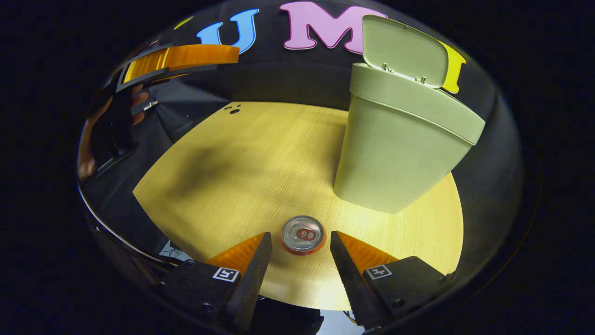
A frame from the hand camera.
Can you tell me whether the can seen at (x=302, y=234) or pixel (x=249, y=142) is closer to the camera? Answer: The can seen at (x=302, y=234)
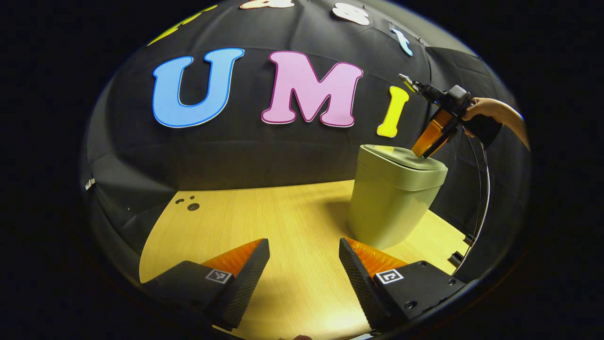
Can you tell me whether pixel (x=298, y=120) or pixel (x=279, y=165) is closer to the camera? Answer: Pixel (x=298, y=120)
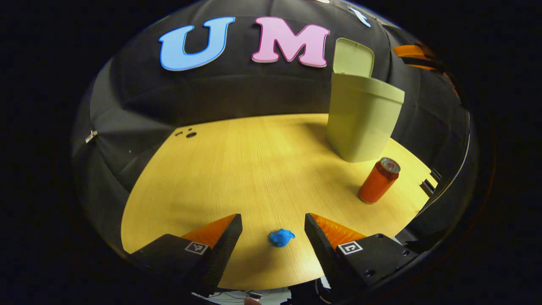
Can you tell me whether the red pop can seen at (x=378, y=180) or pixel (x=346, y=123) is closer to the camera? Answer: The red pop can seen at (x=378, y=180)
